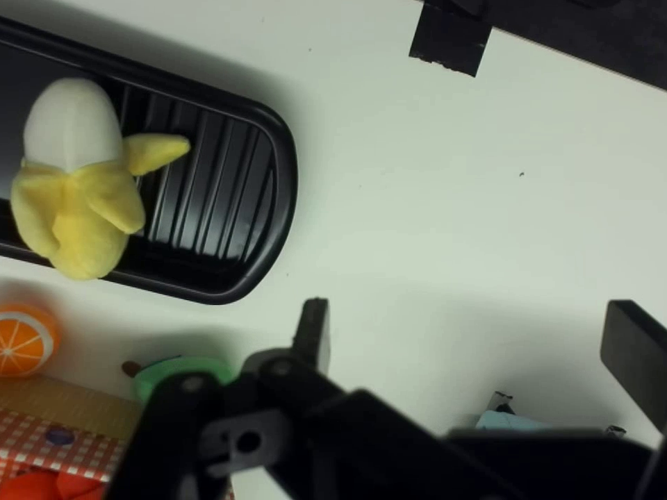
Prompt: Find the distance between the surface at (657, 91) and the camera. Use inches.
Response: approximately 14.6 inches

Prompt: Find the distance between the surface at (265, 441) and the camera. Use inches.
Response: approximately 4.6 inches

Prompt: Find the distance between the surface at (531, 230) and the camera. Use inches.
Response: approximately 16.1 inches

Prompt: Find the distance between the surface at (523, 291) and the camera. Use inches.
Response: approximately 17.0 inches

